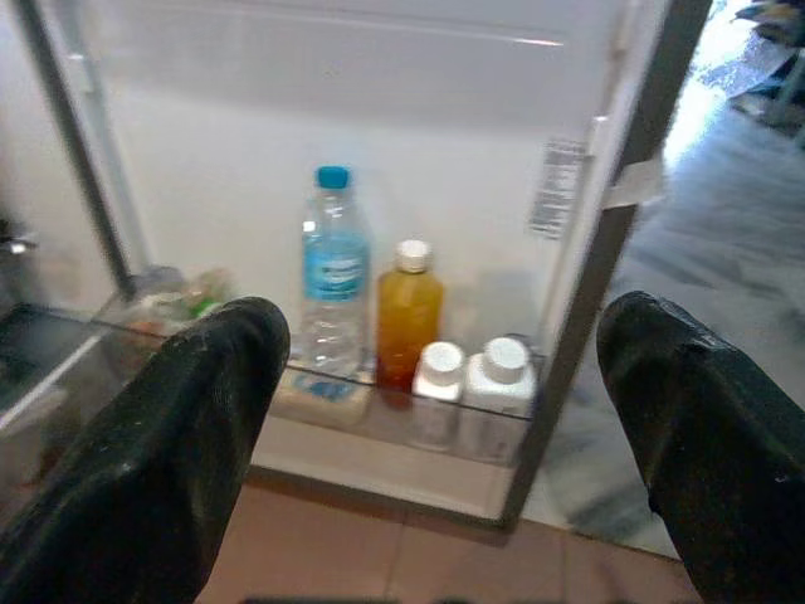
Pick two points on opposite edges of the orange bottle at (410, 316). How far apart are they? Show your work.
True size ~ 6.3 cm
Edge pixels: (376, 316), (440, 316)
Size in the image = 440 - 376 = 64 px
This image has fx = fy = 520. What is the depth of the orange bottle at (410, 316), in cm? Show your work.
Distance = focal length * true size / size in the image = 520 * 6.3 / 64 = 51.2 cm
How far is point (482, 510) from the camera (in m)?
0.78
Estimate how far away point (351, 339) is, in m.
0.54
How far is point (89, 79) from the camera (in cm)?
48.1
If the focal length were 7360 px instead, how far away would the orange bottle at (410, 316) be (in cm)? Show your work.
Distance = focal length * true size / size in the image = 7360 * 6.3 / 64 = 724.5 cm
